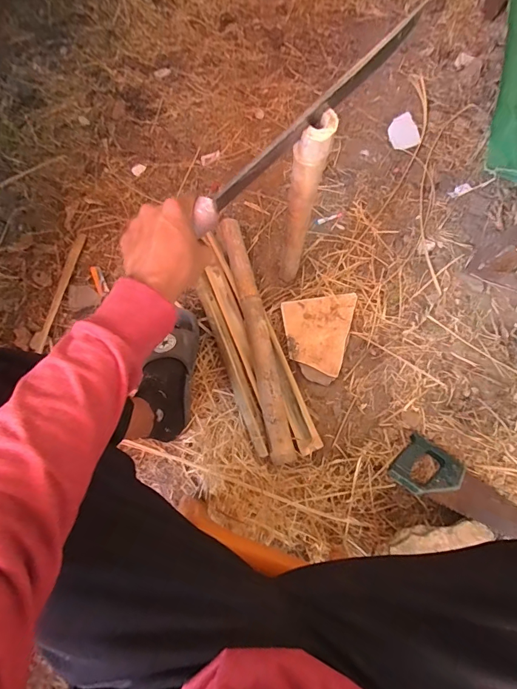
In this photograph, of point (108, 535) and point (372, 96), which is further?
point (372, 96)

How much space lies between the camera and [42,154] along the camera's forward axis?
2.850 feet

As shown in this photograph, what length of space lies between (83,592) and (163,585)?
0.246 ft

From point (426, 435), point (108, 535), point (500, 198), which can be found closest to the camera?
point (108, 535)

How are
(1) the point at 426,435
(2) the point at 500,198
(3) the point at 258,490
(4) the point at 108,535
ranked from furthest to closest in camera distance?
(2) the point at 500,198
(1) the point at 426,435
(3) the point at 258,490
(4) the point at 108,535

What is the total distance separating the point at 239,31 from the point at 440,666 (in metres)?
1.287

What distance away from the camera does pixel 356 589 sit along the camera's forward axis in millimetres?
447

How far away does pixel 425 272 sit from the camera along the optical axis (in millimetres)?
797

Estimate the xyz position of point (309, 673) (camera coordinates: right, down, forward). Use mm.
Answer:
(42, 266, 314)

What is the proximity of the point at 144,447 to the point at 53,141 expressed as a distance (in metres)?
0.717

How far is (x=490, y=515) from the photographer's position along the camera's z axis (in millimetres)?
689

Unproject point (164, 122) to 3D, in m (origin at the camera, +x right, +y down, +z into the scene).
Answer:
(-0.223, -0.524, 0.917)

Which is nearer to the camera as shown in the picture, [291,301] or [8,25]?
[291,301]

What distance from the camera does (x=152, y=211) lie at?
36.8 cm

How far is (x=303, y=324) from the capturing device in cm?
75.1

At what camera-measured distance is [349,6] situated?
3.147ft

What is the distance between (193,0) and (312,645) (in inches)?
53.26

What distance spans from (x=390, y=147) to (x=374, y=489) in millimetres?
743

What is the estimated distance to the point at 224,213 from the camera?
2.784 ft

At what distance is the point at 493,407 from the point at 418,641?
454 mm

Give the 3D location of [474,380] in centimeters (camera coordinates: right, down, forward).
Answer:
(41.3, 6.9, 74.1)

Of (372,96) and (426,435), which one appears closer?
(426,435)

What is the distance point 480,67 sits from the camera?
3.004ft
